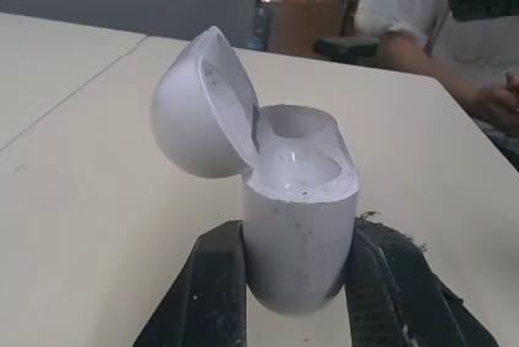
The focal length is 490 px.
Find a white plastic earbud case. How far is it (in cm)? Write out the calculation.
Location: (286, 150)
Edges: (190, 44), (341, 281)
Size in pixels = √((341 − 190)² + (281 − 44)²) = 281 px
Physical size ≈ 5.0 cm
Depth = focal length × physical size / size in pixels = 490 × 5.0 / 281 = 8.7 cm
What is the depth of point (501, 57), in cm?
99.1
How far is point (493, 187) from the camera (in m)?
0.39
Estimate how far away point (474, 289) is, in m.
0.27
